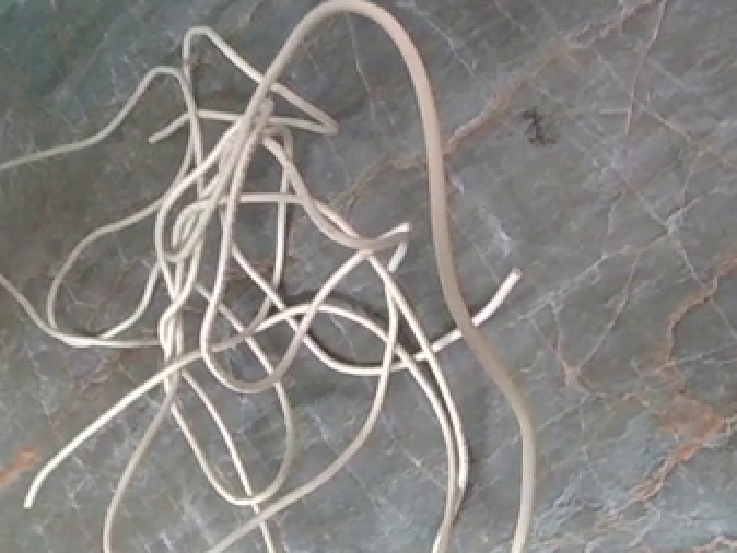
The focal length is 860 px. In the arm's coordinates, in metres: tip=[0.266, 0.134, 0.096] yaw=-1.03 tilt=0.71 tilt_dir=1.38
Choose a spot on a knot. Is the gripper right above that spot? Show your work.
Knot: pixel (263, 337)
Going straight down, the gripper lands at: (613, 381)
Offset right in the image ~ -0.084 m
Offset up in the image ~ 0.002 m
Image right, in the arm's axes = (cos(yaw), sin(yaw)) = (cos(-1.03), sin(-1.03)) = (0.515, -0.857)
Image up, in the arm's axes = (-sin(yaw), cos(yaw)) = (0.857, 0.515)
Move = offset right * image right + offset up * image up = -0.084 * (0.515, -0.857) + 0.002 * (0.857, 0.515) = (-0.042, 0.073) m
Target = tip + move = (0.266, 0.134) + (-0.042, 0.073) = (0.224, 0.207) m
Distance to move = sqrt((-0.042)**2 + 0.073**2) = 0.084 m
Lined up (within 0.02 m)? 0.084 >= 0.02, so no
